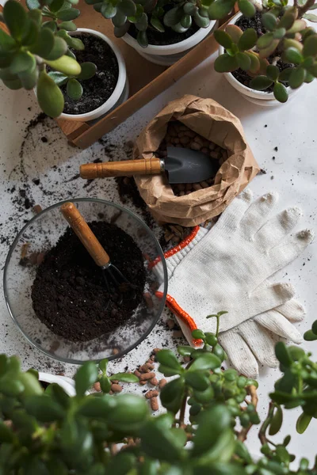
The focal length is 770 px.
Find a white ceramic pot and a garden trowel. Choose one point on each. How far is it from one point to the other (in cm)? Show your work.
White ceramic pot: at (250, 91), depth ≈ 104.4 cm
Garden trowel: at (154, 165), depth ≈ 104.8 cm
Difference across the image ≈ 16.4 cm
Depth difference = 104.8 - 104.4 = 0.4 cm
Straight-line distance = √(difference across the image² + depth difference²) = √(16.4² + 0.4²) = 16.4 cm
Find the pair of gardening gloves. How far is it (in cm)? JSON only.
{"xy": [238, 279], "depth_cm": 111.8}
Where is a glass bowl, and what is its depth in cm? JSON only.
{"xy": [26, 275], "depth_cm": 109.0}
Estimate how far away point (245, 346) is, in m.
1.11
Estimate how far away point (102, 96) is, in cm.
105.7
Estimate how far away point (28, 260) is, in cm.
109.2
